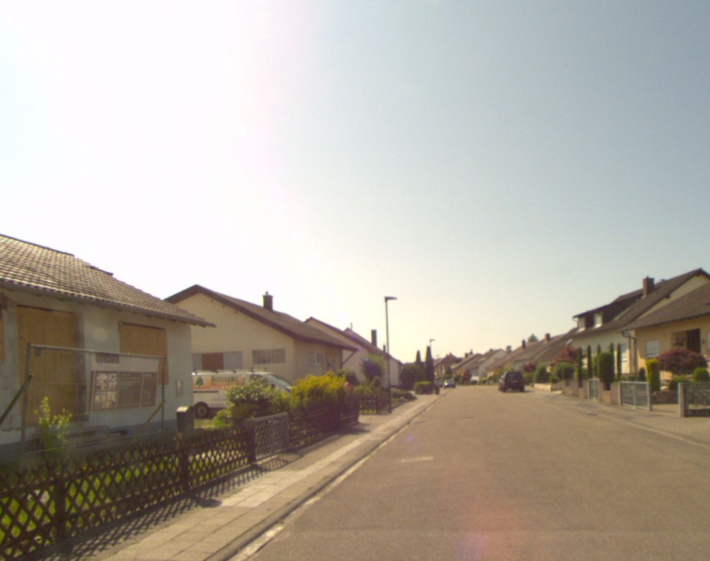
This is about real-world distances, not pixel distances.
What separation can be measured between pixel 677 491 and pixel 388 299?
18.5 meters

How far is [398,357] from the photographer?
73.1m

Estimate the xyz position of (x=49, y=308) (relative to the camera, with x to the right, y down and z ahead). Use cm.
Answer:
(-639, 66, 1258)

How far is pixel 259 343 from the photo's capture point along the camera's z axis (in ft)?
97.7

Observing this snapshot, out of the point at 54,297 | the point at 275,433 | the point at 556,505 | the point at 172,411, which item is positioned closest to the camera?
the point at 556,505

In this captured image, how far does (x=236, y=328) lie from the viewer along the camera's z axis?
3018cm

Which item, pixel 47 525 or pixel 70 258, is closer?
pixel 47 525

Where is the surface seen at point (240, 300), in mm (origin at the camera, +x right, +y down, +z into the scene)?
(-6655, 1353, 34755)

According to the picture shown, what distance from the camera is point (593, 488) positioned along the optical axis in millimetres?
7653

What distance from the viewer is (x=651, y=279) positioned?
159ft

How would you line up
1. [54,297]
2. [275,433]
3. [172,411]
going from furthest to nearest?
[172,411]
[275,433]
[54,297]

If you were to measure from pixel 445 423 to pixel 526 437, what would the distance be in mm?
5745

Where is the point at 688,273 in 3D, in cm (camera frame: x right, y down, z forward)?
(2677, -50, 4585)

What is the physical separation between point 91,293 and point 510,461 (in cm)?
1072

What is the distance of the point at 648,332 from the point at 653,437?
2212 centimetres

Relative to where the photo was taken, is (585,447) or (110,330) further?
(110,330)

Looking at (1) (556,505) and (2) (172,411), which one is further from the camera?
(2) (172,411)

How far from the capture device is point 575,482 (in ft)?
27.0

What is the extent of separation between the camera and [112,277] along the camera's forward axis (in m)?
20.4

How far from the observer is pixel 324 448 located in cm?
1363

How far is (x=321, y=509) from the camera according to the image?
7.25 m

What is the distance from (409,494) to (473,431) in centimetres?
894

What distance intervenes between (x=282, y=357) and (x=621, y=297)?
4084 centimetres
